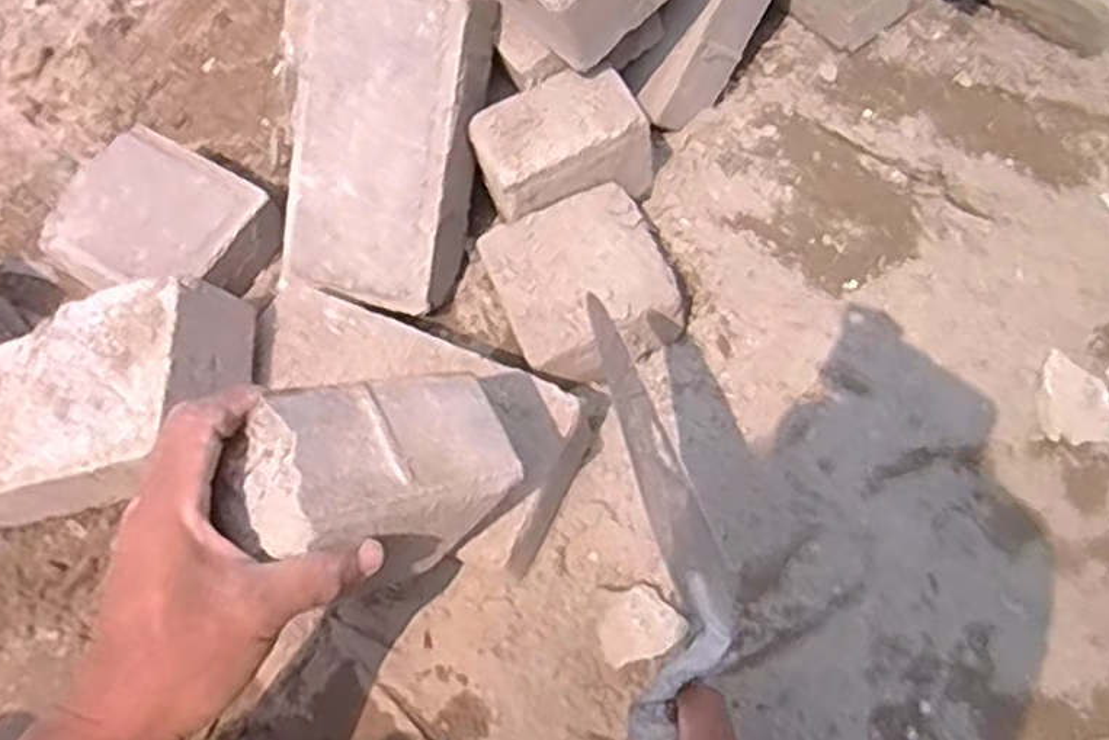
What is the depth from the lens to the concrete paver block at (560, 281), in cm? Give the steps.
Opposite edges: (523, 217), (601, 380)
Physical size across the view ≈ 11.8 cm
Size in pixels = √((601 - 523)² + (380 - 217)²) = 181 px
Focal length ≈ 930 px
Depth = focal length · physical size / size in pixels = 930 · 11.8 / 181 = 60.6 cm
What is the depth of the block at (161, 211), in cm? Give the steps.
Opposite edges: (40, 231), (282, 231)
Physical size across the view ≈ 16.5 cm
Size in pixels = 282 - 40 = 242 px
Depth = focal length · physical size / size in pixels = 930 · 16.5 / 242 = 63.4 cm
